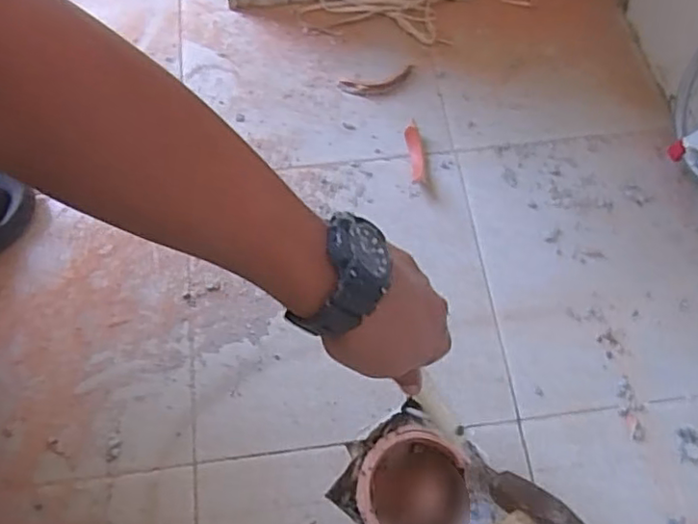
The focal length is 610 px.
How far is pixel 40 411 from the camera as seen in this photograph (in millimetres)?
566

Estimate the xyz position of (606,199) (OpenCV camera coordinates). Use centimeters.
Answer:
(28.6, -6.9, 67.8)

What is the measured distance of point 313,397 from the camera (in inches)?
22.74

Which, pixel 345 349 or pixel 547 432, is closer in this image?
pixel 345 349

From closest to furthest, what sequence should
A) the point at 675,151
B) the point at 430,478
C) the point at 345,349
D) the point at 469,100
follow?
the point at 345,349, the point at 430,478, the point at 675,151, the point at 469,100

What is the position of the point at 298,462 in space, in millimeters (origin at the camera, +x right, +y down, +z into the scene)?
(-45, 182, 552)

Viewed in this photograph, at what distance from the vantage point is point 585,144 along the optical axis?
717mm

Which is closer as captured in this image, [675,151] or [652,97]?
[675,151]

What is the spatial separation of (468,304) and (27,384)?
0.43 metres

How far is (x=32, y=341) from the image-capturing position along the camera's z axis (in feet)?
1.96

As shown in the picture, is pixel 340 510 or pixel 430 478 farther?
pixel 430 478

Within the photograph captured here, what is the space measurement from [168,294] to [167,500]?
7.68 inches

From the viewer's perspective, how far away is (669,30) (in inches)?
29.11

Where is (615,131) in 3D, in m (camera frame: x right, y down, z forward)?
(0.316, -0.154, 0.721)

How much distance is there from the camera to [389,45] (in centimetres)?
76.6

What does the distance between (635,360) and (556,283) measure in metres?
0.10

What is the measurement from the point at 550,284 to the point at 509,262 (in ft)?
0.15

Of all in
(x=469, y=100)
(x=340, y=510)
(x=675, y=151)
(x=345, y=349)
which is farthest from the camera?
(x=469, y=100)

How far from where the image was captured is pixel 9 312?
61.0 cm

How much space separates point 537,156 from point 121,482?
54.6cm

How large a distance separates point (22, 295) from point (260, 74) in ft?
1.21

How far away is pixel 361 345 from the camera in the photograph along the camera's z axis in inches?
14.72

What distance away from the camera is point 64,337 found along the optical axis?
0.60 meters
